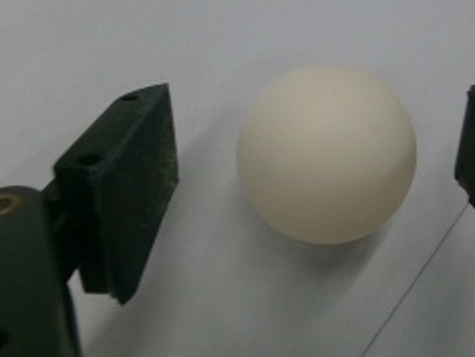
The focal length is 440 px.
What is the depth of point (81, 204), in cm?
6.6
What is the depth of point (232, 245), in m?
0.11
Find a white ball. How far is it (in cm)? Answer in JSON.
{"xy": [327, 154], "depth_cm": 8.2}
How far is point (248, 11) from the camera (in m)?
0.13
